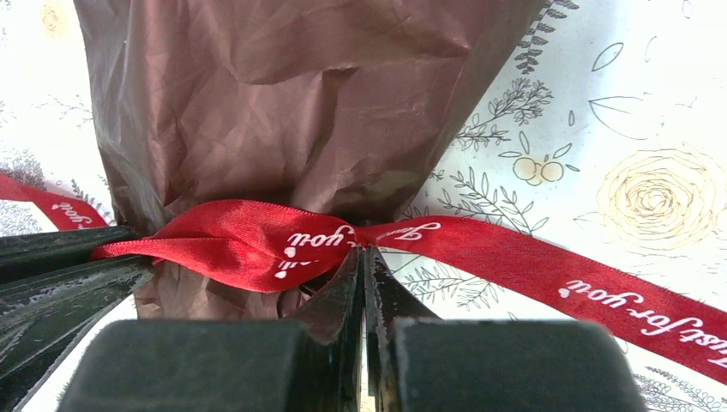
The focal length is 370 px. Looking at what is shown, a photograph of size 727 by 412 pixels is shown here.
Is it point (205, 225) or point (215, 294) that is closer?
point (205, 225)

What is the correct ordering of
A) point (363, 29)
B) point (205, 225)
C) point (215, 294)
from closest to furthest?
point (363, 29)
point (205, 225)
point (215, 294)

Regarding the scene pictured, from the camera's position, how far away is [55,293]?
0.118 meters

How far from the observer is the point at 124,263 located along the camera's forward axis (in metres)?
0.136

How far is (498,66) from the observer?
0.413 feet

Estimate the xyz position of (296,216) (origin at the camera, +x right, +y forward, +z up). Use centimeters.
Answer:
(-2.6, 13.8, -0.2)

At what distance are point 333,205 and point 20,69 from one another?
29.4 cm

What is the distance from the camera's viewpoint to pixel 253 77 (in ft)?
0.420

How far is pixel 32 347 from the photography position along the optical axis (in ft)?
0.423

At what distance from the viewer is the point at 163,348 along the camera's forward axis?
0.104 ft

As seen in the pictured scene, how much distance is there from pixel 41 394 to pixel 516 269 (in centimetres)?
39.1

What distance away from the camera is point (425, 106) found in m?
0.127

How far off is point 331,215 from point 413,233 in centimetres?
3.4

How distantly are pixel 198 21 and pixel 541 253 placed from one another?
0.153 m

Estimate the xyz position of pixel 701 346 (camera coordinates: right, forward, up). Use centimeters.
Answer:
(12.5, 13.7, -5.1)

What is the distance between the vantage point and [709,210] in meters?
0.132

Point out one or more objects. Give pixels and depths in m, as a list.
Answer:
- red ribbon (249, 240): 0.139 m
